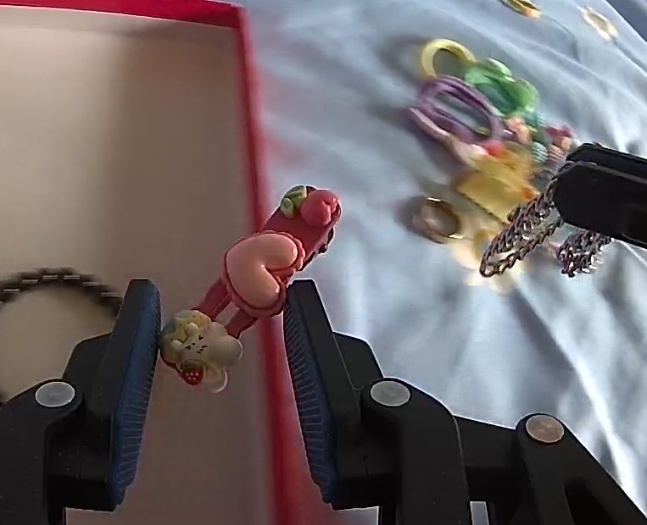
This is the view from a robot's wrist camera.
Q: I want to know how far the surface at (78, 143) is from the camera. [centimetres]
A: Depth: 20.1 centimetres.
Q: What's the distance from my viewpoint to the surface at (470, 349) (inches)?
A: I'd estimate 8.4 inches.
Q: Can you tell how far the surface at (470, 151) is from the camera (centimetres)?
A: The depth is 25.9 centimetres.
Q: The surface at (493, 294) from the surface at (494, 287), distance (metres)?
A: 0.005 metres
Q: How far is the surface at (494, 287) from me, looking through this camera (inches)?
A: That's 9.3 inches.
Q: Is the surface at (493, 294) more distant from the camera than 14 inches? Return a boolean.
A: false
